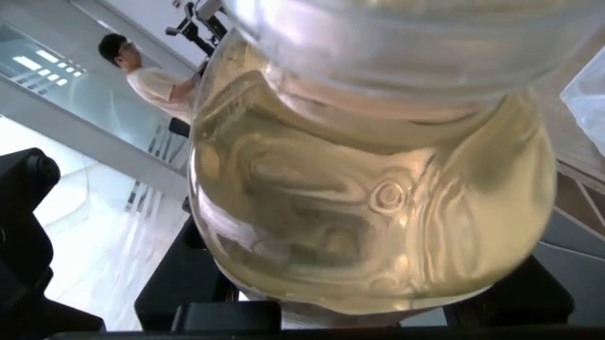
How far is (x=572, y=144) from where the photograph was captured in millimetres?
442

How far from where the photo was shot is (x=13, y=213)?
17.2 centimetres

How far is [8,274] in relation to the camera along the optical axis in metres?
0.169

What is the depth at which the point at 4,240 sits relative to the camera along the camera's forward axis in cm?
16.6

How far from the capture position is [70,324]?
21.2 centimetres

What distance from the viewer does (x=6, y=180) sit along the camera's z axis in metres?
0.169

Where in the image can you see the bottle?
[378, 179]

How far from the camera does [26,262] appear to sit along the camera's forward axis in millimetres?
180
